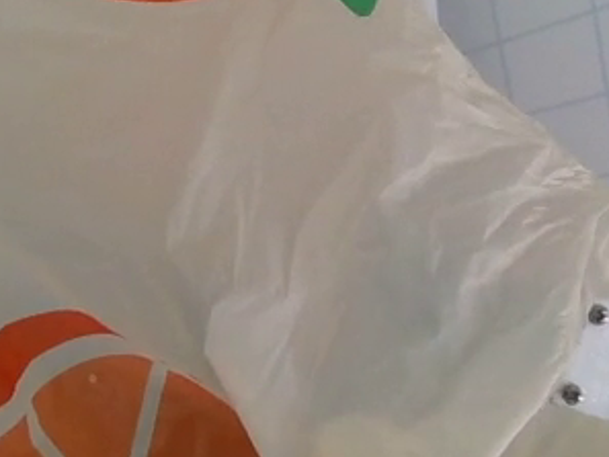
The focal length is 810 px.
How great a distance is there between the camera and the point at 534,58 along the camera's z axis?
719 millimetres

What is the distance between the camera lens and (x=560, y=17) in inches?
27.60

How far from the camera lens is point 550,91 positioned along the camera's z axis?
711 millimetres

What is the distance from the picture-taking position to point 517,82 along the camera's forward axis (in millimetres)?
731
